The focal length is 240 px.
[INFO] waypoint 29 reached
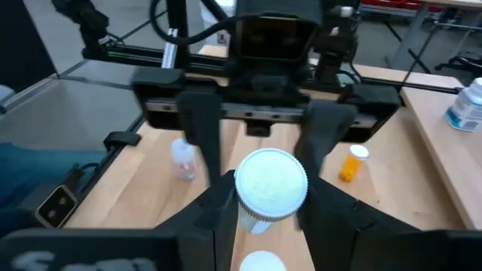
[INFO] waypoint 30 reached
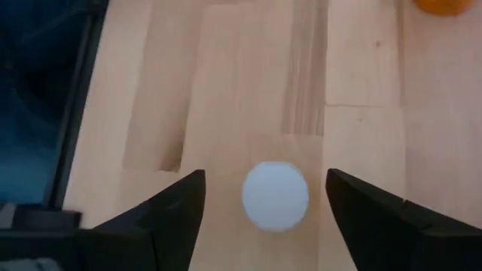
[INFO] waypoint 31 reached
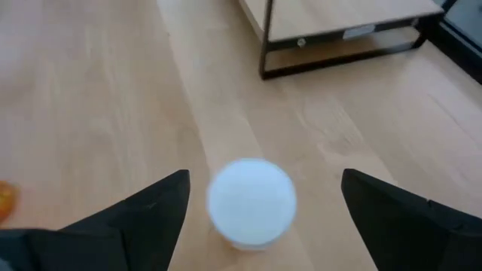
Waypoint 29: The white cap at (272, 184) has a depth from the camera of 9.1 centimeters.
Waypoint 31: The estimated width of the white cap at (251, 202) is 4.4 centimeters.
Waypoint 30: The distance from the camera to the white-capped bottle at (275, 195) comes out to 9.3 centimeters.
